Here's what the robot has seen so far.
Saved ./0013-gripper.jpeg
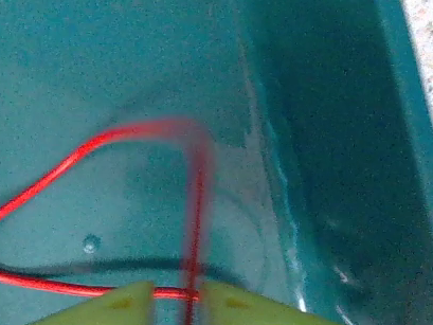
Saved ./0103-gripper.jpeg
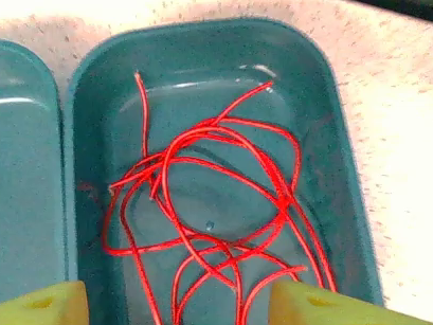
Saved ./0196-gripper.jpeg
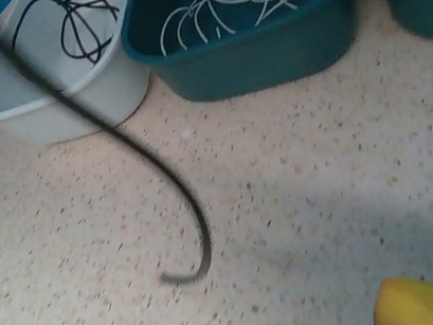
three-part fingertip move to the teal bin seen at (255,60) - right: 0.05 m, up: 0.01 m, forward: 0.19 m
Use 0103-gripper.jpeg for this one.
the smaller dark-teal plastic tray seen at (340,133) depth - 0.24 m
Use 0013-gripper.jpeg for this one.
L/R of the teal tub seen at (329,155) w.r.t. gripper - right
